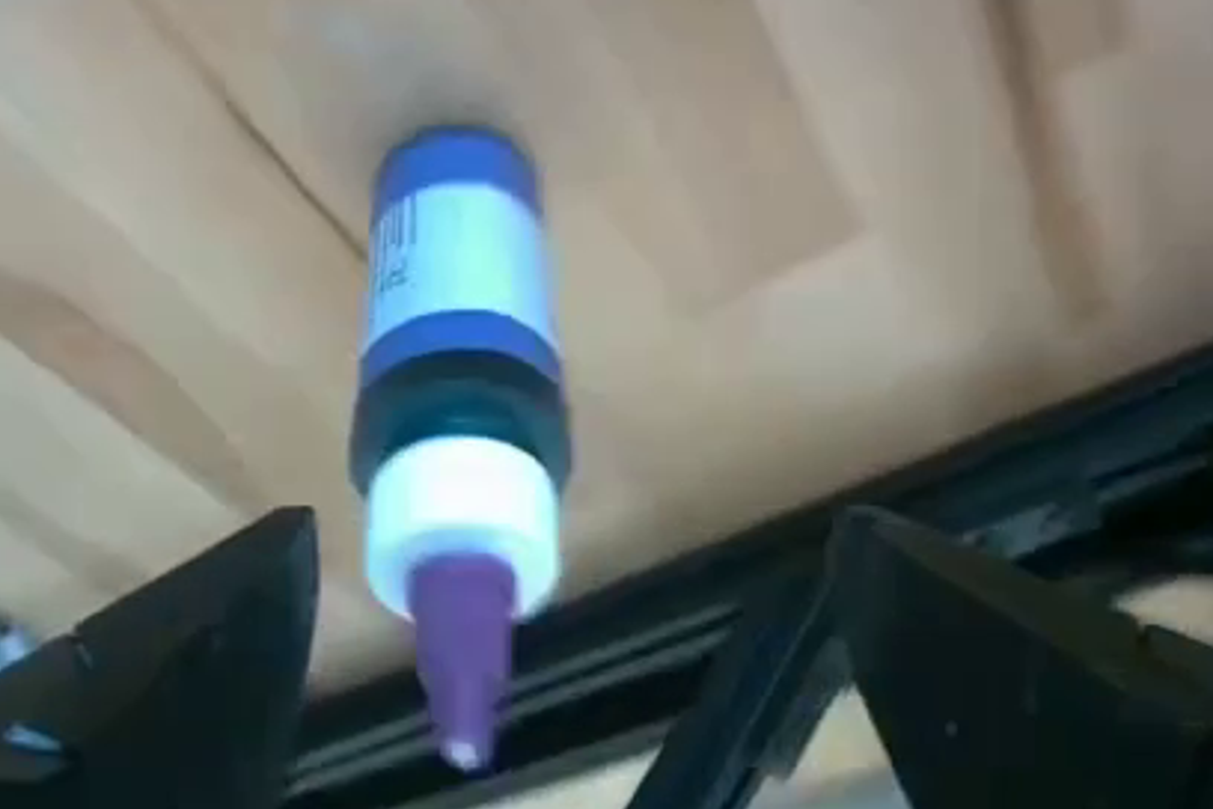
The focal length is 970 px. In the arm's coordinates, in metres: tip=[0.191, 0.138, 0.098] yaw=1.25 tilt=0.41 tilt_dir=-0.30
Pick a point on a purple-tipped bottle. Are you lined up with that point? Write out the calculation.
Purple-tipped bottle: pixel (462, 432)
Going straight down, the gripper lands at: (560, 108)
Error right in the image ≈ -0.016 m
Error up in the image ≈ -0.003 m
Image right, in the arm's axes = (cos(yaw), sin(yaw)) = (cos(1.25), sin(1.25)) = (0.315, 0.949)
Image up, in the arm's axes = (-sin(yaw), cos(yaw)) = (-0.949, 0.315)
Move = error right * image right + error up * image up = -0.016 * (0.315, 0.949) + (-0.003) * (-0.949, 0.315) = (-0.002, -0.016) m
New position = tip + move = (0.191, 0.138) + (-0.002, -0.016) = (0.189, 0.122) m
Distance to move = sqrt((-0.002)^2 + (-0.016)^2) = 0.016 m
Lined up (within 0.02 m)? 0.016 < 0.02, so yes
